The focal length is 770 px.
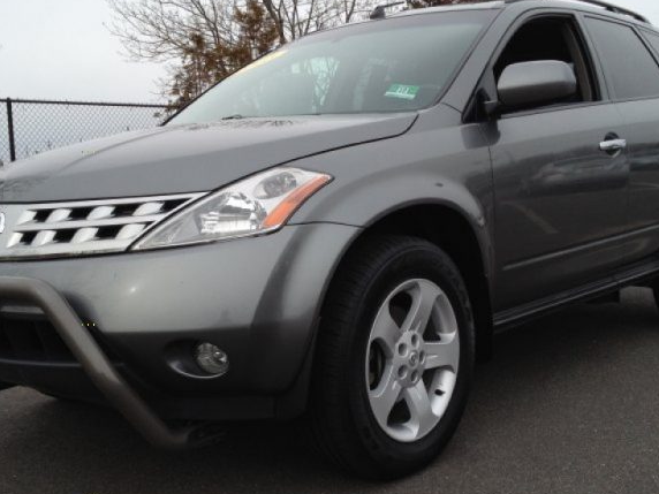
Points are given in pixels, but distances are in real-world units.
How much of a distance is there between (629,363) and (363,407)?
81.2 inches

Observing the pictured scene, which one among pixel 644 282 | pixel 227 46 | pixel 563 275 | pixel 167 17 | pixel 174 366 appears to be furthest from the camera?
pixel 167 17

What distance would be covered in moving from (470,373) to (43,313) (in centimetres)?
148

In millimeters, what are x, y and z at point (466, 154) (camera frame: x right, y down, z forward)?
(499, -337, 2847)

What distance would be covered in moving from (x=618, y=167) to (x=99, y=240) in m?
2.48

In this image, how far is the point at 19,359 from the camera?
227 centimetres

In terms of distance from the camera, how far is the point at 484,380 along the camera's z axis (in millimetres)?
3681

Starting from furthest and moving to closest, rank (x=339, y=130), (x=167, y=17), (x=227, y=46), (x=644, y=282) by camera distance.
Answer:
(x=167, y=17) → (x=227, y=46) → (x=644, y=282) → (x=339, y=130)

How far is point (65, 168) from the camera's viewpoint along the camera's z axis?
2.47 m

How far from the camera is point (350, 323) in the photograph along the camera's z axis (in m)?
2.29

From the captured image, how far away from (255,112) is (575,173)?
1.40 m

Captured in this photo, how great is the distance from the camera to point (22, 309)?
2159mm

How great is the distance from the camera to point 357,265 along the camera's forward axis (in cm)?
239

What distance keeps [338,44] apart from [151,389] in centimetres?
210

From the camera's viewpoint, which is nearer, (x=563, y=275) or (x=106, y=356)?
(x=106, y=356)

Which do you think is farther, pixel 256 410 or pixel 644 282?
pixel 644 282

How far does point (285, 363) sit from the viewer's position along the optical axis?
7.11ft

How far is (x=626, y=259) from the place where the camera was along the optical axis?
3.82m

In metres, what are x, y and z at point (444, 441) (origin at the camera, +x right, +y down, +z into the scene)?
(0.40, 0.68, 2.67)

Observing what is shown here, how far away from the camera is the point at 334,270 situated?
89.0 inches

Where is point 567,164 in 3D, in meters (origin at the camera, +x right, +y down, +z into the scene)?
(1.01, -0.35, 3.30)

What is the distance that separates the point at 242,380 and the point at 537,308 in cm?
158

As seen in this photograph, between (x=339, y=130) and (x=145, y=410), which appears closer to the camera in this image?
(x=145, y=410)
